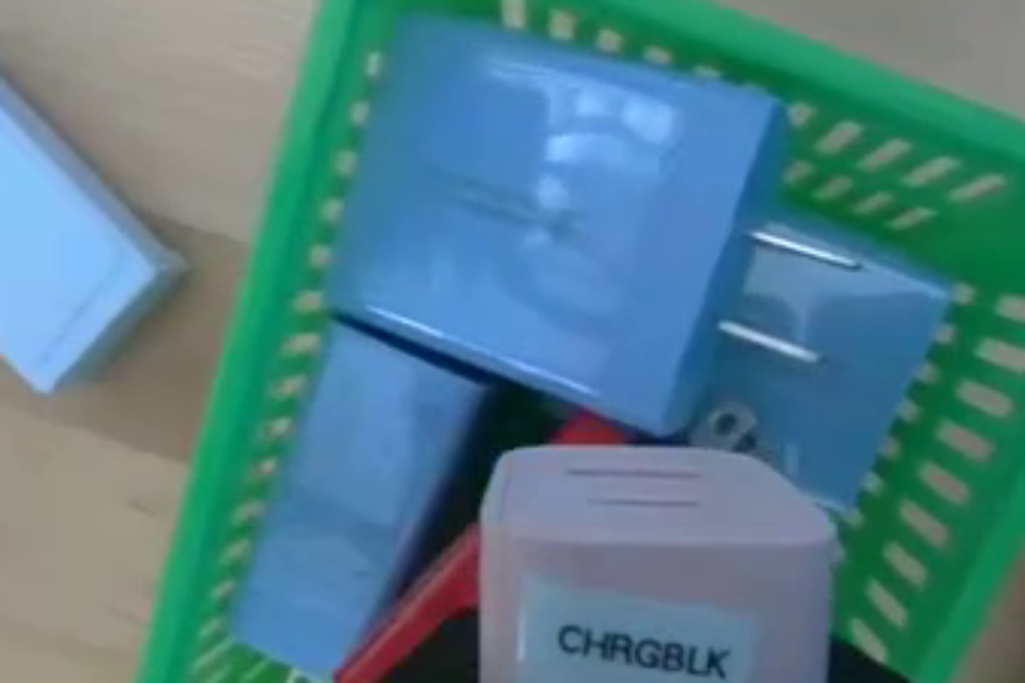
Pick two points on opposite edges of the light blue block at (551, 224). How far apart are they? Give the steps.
True size ≈ 4.4 cm
Edges: (506, 377), (601, 55)
Apparent size = sqrt((601 - 506)^2 + (377 - 55)^2) = 336 px
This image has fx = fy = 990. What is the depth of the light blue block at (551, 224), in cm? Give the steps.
Depth = focal length * true size / apparent size = 990 * 4.4 / 336 = 13.0 cm
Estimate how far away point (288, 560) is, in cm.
15.3
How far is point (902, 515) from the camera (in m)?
0.16
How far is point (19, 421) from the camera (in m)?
0.20
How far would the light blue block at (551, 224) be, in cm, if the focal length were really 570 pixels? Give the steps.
Depth = focal length * true size / apparent size = 570 * 4.4 / 336 = 7.5 cm
